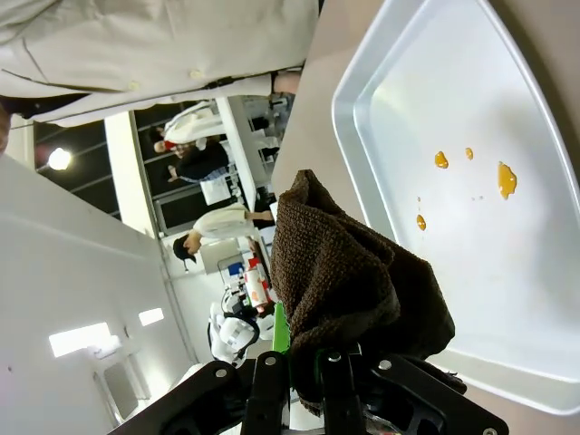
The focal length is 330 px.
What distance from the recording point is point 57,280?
2352 mm

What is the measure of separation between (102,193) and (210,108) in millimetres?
3036

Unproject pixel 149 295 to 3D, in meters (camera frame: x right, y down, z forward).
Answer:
(-2.157, 1.116, 4.700)

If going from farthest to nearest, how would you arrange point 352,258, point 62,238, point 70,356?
1. point 62,238
2. point 70,356
3. point 352,258

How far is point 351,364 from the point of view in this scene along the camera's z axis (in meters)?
0.094

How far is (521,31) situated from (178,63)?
53.4 cm

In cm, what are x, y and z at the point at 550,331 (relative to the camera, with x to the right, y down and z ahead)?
(20.2, 8.4, 18.9)

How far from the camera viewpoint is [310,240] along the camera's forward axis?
4.76 inches

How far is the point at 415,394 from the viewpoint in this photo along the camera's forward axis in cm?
7.8

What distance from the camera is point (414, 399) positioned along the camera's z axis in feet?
0.256

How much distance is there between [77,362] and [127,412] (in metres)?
0.809

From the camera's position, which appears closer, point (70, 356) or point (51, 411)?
point (51, 411)

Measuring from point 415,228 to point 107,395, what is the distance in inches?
121.76

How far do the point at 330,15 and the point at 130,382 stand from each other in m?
3.677

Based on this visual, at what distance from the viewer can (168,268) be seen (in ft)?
18.105

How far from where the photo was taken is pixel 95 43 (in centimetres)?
41.4

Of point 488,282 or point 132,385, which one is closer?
point 488,282

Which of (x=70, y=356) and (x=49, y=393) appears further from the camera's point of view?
(x=70, y=356)

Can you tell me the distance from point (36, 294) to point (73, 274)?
730 mm

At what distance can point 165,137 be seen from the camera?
3928 millimetres

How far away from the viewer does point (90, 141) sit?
221.08 inches

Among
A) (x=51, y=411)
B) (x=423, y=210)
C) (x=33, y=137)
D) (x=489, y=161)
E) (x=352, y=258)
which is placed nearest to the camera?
(x=352, y=258)

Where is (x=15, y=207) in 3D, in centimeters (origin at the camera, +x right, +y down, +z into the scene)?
(-217.7, -12.9, 196.8)
